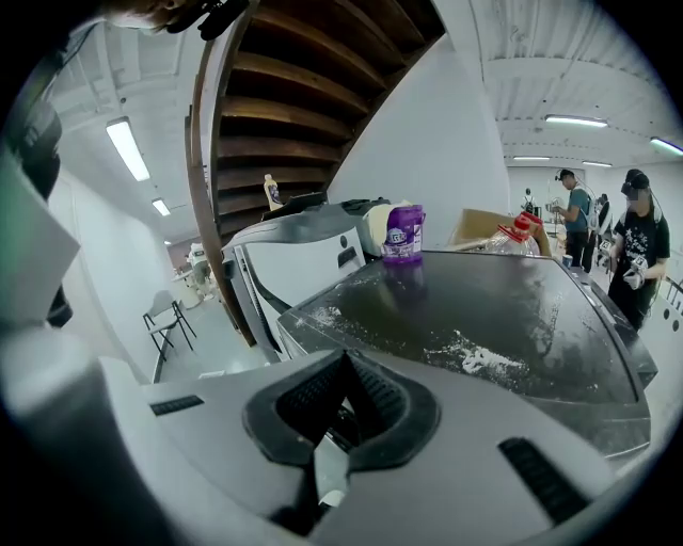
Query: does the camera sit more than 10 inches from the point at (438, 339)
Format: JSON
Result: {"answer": false}
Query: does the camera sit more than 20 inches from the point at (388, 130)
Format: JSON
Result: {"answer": true}
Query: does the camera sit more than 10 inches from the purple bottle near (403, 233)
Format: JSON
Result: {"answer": true}
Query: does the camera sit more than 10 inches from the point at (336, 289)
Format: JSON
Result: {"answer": true}
